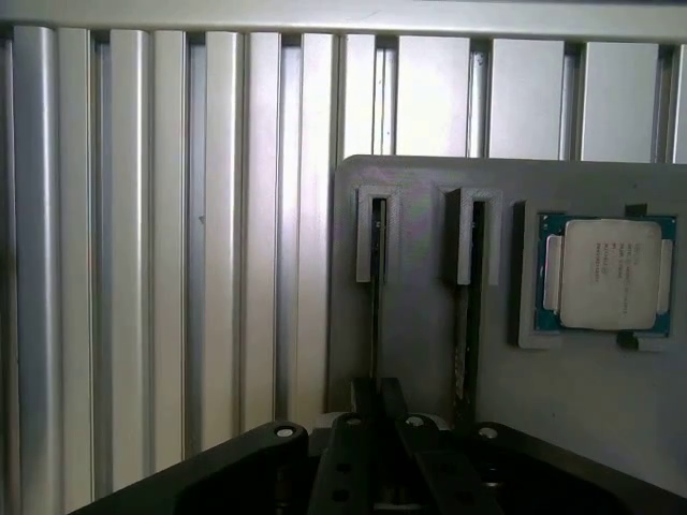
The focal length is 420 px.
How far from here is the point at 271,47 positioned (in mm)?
177

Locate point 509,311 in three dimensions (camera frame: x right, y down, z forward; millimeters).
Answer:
(68, 20, 173)

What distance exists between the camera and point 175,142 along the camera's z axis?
17.9 cm

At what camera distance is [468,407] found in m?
0.158

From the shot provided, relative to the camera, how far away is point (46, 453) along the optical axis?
183mm

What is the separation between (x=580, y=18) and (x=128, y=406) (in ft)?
0.834

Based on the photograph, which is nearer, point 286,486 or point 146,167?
point 286,486

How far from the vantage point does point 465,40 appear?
0.579 feet

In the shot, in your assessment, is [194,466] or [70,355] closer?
[194,466]

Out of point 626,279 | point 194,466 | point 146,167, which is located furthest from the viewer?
point 146,167

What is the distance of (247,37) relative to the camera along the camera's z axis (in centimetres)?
17.7

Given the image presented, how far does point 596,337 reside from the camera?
0.570 feet

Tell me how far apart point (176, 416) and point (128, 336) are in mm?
41

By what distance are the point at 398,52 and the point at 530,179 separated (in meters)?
0.077

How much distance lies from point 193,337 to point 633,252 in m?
0.181

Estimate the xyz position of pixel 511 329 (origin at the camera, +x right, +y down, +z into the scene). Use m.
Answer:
(0.069, 0.028, 0.173)

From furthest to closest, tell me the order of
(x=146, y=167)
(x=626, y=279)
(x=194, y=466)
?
(x=146, y=167), (x=626, y=279), (x=194, y=466)

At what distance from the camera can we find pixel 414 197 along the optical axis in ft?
0.561

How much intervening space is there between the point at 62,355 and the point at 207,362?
6.3cm

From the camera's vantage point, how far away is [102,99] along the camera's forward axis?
0.179 metres

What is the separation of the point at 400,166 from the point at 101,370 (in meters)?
0.156

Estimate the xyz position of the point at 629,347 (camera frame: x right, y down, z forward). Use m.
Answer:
(0.119, 0.035, 0.173)
